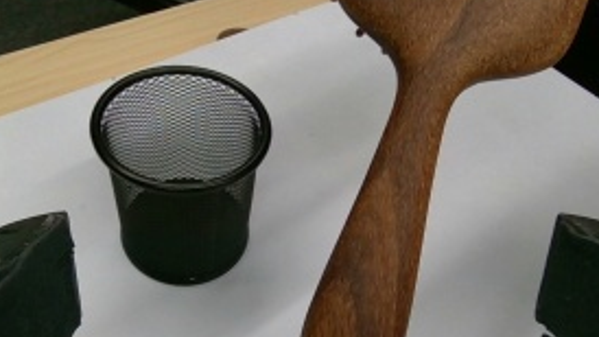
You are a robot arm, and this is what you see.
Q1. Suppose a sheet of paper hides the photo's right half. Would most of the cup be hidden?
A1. No

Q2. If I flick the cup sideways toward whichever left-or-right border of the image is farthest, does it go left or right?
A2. Right

